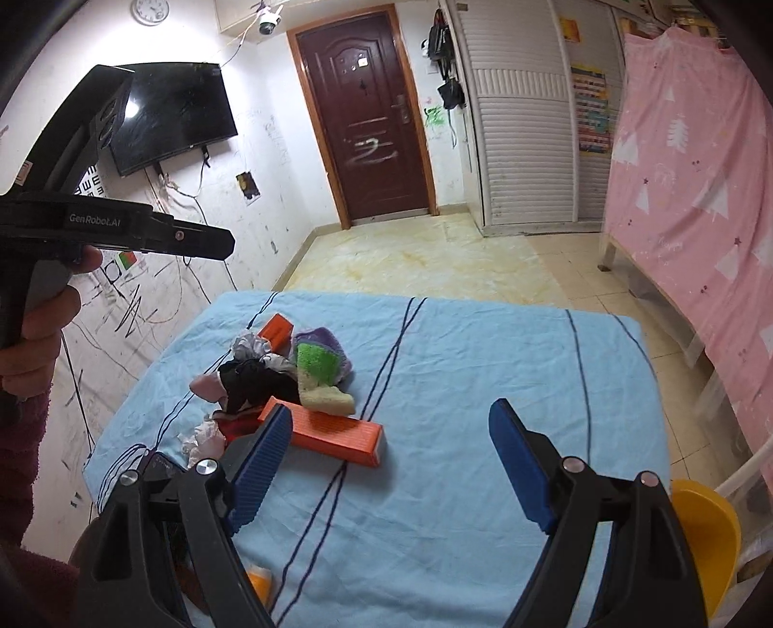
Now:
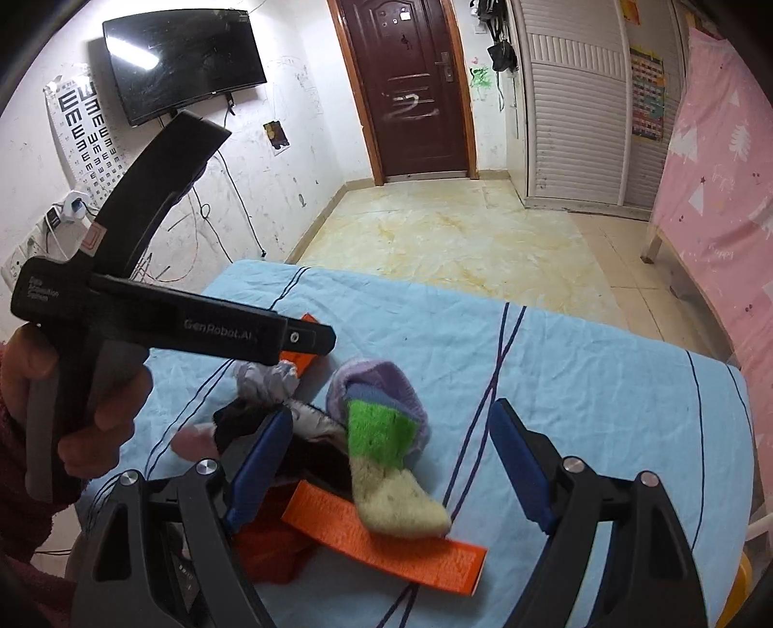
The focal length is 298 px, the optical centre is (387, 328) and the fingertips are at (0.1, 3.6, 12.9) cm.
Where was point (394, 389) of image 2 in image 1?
[326, 341]
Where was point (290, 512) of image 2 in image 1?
[263, 415]
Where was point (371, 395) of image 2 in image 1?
[311, 342]
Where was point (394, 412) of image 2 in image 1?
[324, 350]
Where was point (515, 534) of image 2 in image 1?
[411, 430]
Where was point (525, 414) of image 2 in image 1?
[418, 359]
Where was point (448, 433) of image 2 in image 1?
[366, 374]
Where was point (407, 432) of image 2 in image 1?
[333, 362]
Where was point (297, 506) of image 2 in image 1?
[268, 409]
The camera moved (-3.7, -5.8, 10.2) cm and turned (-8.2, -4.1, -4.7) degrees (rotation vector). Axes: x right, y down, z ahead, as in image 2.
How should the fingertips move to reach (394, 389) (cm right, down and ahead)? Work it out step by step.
Same point in image 1: (326, 341)
Lens distortion: small
Without the rotation = (326, 341) rotated by (8.2, 4.1, 4.7) degrees = (349, 294)
Disparity in y = 294 - 389 = -95 px
Pixels from centre = 294 - 328 = -34 px
Depth = (focal length * move down - pixels from centre * move ahead) / disparity = (298 * (-5.8) - (-34) * 10.2) / (-95) = (-1728.4 - (-346.8)) / (-95) = -1381.6 / (-95) = 14.5 cm
Right of the camera = (x - centre x) * depth / focal length = (394 - 387) * 14.5 / 298 = 0.3 cm
Down from the camera = (y - centre y) * depth / focal length = (389 - 328) * 14.5 / 298 = 3.0 cm
Offset = (right, down, depth) - fingertips = (0.3, 3.0, 14.5) - (0.1, 3.6, 12.9) = (0.2, -0.6, 1.6) cm
If I closed now, would that point be between the fingertips? no
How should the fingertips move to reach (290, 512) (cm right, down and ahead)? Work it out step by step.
Same point in image 1: (263, 415)
Lens distortion: too large to triangulate
Estimated depth ≈ 11.0 cm
Right of the camera ≈ -4.4 cm
Down from the camera ≈ 8.2 cm
Offset = (right, down, depth) - fingertips = (-4.4, 8.2, 11.0) - (0.1, 3.6, 12.9) = (-4.5, 4.6, -1.9) cm
If I closed now, would that point be between the fingertips? no
